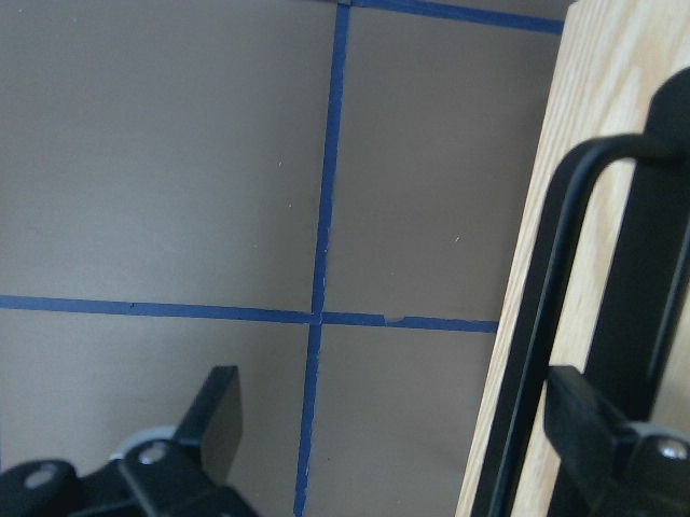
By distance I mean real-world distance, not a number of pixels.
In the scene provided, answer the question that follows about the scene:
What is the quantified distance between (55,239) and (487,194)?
0.325 metres

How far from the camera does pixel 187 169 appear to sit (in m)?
0.368

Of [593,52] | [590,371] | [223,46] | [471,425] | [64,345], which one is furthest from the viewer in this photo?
[471,425]

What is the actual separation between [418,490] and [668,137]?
37.7 centimetres

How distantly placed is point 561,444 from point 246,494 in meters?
0.352

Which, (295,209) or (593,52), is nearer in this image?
(593,52)

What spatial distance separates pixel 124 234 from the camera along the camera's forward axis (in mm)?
371

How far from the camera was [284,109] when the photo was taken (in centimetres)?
36.8

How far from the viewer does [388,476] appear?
0.428 metres

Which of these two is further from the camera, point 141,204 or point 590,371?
point 141,204

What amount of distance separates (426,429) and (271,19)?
1.122ft

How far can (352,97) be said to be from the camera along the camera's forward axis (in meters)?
0.371

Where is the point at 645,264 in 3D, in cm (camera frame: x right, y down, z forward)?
(8.4, 0.2, 14.6)

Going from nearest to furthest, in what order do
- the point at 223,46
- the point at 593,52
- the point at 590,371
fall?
the point at 590,371
the point at 593,52
the point at 223,46

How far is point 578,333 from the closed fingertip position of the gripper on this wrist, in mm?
117

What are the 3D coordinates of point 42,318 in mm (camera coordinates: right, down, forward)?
(-232, 46, 374)

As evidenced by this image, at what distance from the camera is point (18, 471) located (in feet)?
0.307

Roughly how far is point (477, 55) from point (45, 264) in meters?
0.353

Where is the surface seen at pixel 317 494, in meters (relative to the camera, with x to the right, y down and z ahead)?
(-0.031, 0.201, 0.424)

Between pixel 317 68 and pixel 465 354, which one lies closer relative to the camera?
pixel 317 68

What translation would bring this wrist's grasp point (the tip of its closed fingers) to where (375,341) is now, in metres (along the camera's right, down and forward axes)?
(0.006, 0.030, 0.247)

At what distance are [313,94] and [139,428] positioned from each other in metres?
0.291

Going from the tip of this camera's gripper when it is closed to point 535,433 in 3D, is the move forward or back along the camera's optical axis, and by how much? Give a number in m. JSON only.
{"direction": "forward", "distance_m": 0.093}

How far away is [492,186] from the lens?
394 mm

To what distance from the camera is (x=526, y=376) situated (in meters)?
0.138

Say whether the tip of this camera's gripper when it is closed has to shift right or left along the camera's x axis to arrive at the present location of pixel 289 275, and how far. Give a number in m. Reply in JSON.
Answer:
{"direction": "left", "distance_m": 0.061}

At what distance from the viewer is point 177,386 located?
39.4 centimetres
